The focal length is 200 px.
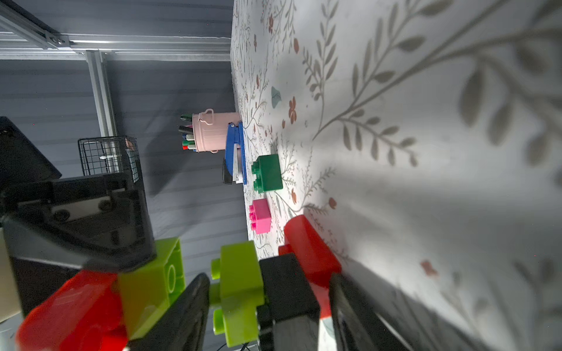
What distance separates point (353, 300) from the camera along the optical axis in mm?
77

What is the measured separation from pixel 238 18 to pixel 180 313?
0.39 m

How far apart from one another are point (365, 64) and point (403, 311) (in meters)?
0.07

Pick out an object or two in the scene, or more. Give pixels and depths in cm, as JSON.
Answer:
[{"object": "table", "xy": [395, 152], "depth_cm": 6.0}]

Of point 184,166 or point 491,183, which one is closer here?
point 491,183

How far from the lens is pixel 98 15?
0.44 m

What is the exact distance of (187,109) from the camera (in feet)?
1.99

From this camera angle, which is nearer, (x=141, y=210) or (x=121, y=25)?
(x=141, y=210)

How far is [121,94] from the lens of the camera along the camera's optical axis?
21.82 inches

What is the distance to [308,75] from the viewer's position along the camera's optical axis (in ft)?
0.35

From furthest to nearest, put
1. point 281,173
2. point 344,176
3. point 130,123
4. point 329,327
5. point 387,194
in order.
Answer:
point 130,123, point 281,173, point 329,327, point 344,176, point 387,194

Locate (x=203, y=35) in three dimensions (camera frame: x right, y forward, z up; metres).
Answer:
(-0.229, 0.564, 0.384)

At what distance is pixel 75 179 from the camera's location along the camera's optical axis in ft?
0.43

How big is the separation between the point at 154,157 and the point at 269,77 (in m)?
0.56

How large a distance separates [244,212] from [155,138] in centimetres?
35.7

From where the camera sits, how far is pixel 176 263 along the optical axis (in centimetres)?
10.2

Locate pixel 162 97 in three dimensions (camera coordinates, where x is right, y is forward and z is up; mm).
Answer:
(-364, 584, 223)

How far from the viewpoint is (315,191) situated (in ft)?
0.38
